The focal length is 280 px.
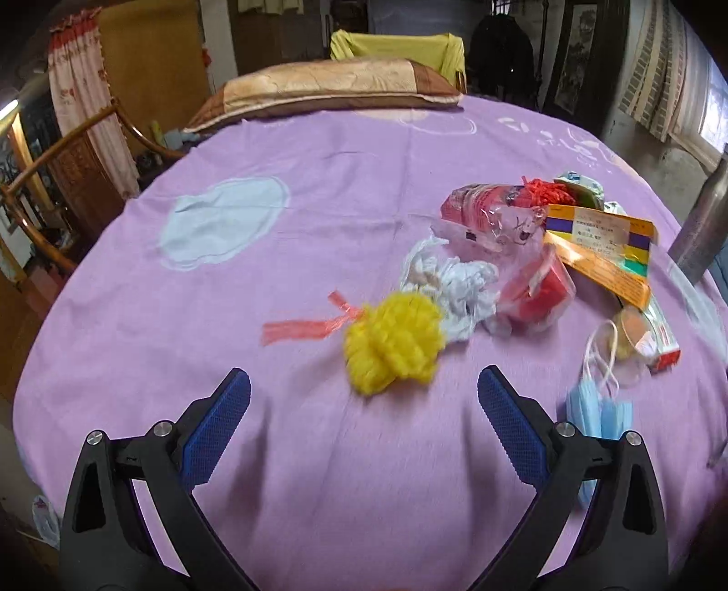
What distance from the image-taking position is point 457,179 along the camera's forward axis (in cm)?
28.1

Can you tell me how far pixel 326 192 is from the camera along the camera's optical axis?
0.265 meters

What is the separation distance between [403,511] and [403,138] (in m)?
0.415

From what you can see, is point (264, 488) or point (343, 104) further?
point (343, 104)

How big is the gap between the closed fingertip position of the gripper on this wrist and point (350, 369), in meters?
0.009

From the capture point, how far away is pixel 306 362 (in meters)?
0.154

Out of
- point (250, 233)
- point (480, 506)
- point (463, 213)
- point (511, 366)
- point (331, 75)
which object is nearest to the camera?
point (480, 506)

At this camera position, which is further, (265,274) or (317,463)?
(265,274)

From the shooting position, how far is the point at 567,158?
1.158ft

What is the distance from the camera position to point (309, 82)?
0.439 meters

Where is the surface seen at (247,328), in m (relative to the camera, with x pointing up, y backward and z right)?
(-0.023, -0.169, -0.076)

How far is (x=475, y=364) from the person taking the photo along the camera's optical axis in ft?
0.493

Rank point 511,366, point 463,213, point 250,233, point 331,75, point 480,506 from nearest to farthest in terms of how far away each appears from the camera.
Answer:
point 480,506 → point 511,366 → point 463,213 → point 250,233 → point 331,75

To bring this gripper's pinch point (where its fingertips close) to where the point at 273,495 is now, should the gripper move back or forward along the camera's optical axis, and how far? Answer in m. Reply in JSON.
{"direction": "back", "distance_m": 0.025}

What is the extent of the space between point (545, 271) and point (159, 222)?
366 millimetres

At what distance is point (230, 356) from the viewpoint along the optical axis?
0.512 ft

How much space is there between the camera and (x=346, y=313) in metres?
0.173

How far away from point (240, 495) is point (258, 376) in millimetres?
71

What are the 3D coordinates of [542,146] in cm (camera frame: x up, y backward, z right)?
(26.1, -37.7, 31.8)

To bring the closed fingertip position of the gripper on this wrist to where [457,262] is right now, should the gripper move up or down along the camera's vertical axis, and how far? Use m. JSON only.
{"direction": "up", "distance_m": 0.053}

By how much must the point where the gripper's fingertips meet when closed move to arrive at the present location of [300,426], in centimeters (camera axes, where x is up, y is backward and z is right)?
(-3.5, 0.0, -3.3)

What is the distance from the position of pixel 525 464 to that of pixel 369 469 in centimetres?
7.7

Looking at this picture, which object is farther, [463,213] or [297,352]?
[463,213]

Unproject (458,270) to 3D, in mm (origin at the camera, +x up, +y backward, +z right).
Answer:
(13, -161, 56)

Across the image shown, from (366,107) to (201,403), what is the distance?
1.870 ft

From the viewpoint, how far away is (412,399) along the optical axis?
139mm

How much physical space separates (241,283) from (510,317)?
0.184m
